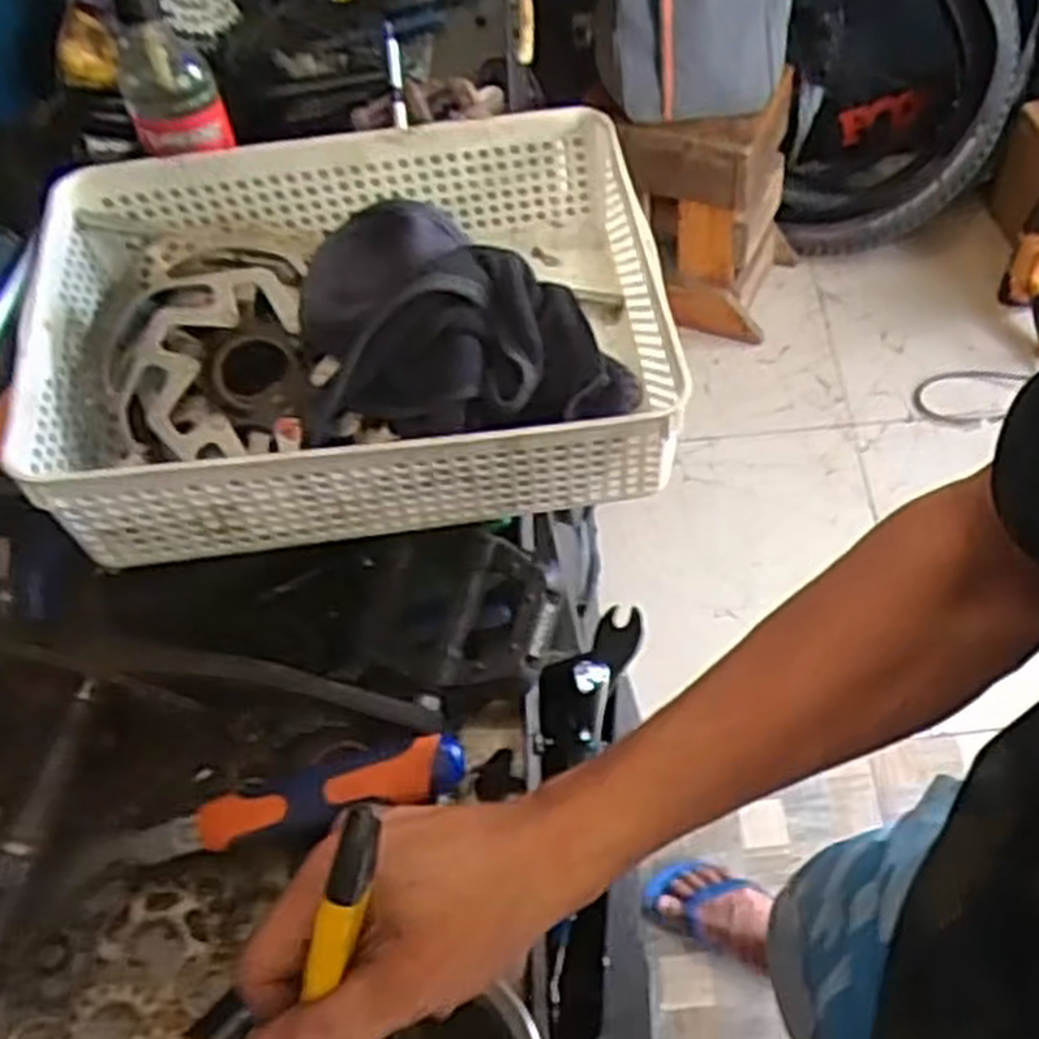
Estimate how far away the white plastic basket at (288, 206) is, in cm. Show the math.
Opposite edges: (0, 445), (686, 359)
Real span: about 39.3 cm
Span in the image = sqrt((686 - 0)^2 + (445 - 359)^2) = 691 px
Focal length: about 1010 px
Distance = focal length * real span / span in the image = 1010 * 39.3 / 691 = 57.4 cm
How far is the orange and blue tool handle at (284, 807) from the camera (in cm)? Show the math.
Opposite edges: (100, 855), (466, 759)
Real span: about 20.7 cm
Span in the image = sqrt((466 - 100)^2 + (855 - 759)^2) = 378 px
Distance = focal length * real span / span in the image = 1010 * 20.7 / 378 = 55.3 cm
